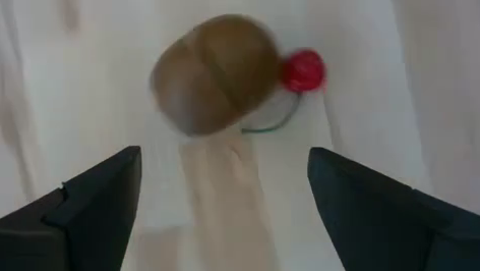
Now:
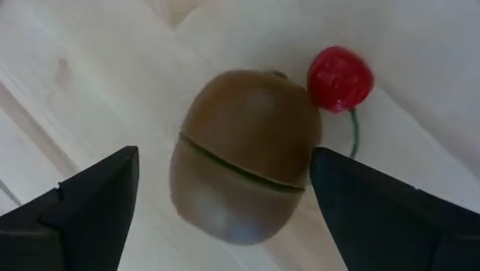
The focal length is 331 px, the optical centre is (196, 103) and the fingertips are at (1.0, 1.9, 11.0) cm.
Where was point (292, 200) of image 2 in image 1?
[234, 116]
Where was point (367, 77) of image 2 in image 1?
[321, 79]
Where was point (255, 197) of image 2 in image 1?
[215, 97]
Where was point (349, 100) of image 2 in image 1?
[302, 85]
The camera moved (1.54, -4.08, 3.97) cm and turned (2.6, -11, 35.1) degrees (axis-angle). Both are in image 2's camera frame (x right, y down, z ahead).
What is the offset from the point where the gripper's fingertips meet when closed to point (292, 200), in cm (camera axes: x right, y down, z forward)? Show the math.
Match in image 1: (234, 116)
Lens distortion: small
With the camera's turn undone = (234, 116) rotated by (-2.6, 11, -35.1) degrees = (302, 86)
Shift in y = 86 - 200 = -114 px
Pixels from centre = 86 - 103 = -17 px
Depth = (focal length * move down - pixels from centre * move ahead) / shift = (331 * (-4.08) - (-17) * 3.97) / (-114) = (-1350.48 - (-67.49)) / (-114) = -1282.99 / (-114) = 11.3 cm
Right of the camera = (x - centre x) * depth / focal length = (292 - 196) * 11.3 / 331 = 3.3 cm
Down from the camera = (y - centre y) * depth / focal length = (200 - 103) * 11.3 / 331 = 3.3 cm
From the fingertips = (right, down, depth) - fingertips = (3.3, 3.3, 11.3) - (1.0, 1.9, 11.0) = (2.3, 1.4, 0.3) cm
Would closing now pinch that exact spot? maybe
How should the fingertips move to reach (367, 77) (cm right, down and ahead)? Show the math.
Match in image 1: (321, 79)
Lens distortion: small
With the camera's turn undone = (321, 79) rotated by (-2.6, 11, -35.1) degrees = (358, -1)
Shift in y = -1 - 77 = -78 px
Pixels from centre = -1 - 103 = -104 px
Depth = (focal length * move down - pixels from centre * move ahead) / shift = (331 * (-4.08) - (-104) * 3.97) / (-78) = (-1350.48 - (-412.88)) / (-78) = -937.6 / (-78) = 12.0 cm
Right of the camera = (x - centre x) * depth / focal length = (367 - 196) * 12.0 / 331 = 6.2 cm
Down from the camera = (y - centre y) * depth / focal length = (77 - 103) * 12.0 / 331 = -0.9 cm
From the fingertips = (right, down, depth) - fingertips = (6.2, -0.9, 12.0) - (1.0, 1.9, 11.0) = (5.2, -2.8, 1.0) cm
Would closing now pinch that exact spot? no
